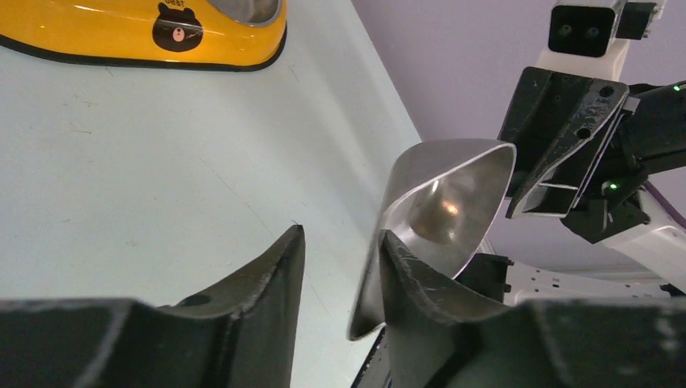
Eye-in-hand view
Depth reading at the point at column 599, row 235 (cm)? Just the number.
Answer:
35
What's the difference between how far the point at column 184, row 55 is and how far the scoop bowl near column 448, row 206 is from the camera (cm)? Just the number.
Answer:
18
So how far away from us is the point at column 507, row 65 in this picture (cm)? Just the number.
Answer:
65
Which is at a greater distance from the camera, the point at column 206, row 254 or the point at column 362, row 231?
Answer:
point at column 362, row 231
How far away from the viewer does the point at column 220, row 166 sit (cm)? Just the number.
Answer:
39
